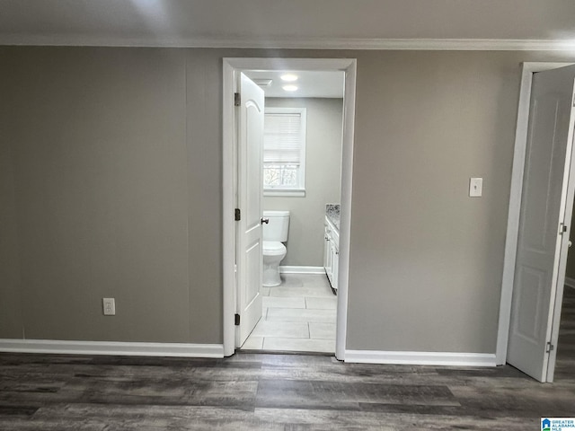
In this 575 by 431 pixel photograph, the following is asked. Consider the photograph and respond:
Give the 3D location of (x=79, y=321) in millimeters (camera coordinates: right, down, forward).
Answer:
(-1503, 769, 2516)

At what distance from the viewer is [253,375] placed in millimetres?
2301

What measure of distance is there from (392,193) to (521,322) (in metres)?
1.24

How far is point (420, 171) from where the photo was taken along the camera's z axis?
2344mm

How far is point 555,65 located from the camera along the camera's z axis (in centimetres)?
223

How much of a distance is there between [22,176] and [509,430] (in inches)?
133

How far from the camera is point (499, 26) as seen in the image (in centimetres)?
199

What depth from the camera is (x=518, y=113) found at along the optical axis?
2.27 meters

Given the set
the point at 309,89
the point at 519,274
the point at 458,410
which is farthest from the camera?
the point at 309,89

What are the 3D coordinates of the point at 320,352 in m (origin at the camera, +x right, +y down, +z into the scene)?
(0.24, 1.02, 2.59)

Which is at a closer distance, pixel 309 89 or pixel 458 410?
pixel 458 410

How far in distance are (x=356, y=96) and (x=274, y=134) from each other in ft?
7.39

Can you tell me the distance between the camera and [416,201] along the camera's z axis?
2365 millimetres

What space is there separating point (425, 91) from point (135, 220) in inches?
84.8

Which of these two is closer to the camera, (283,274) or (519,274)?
(519,274)

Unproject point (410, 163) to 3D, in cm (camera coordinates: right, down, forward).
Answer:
(82, -35, 234)

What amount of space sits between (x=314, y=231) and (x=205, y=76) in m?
2.66

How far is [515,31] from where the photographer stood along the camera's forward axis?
2061 millimetres

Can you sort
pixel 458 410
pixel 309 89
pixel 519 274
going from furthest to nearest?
pixel 309 89 > pixel 519 274 > pixel 458 410

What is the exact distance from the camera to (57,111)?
92.7 inches

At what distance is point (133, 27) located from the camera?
2.10m

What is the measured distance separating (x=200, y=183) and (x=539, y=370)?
255 centimetres

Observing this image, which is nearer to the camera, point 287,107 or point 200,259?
point 200,259
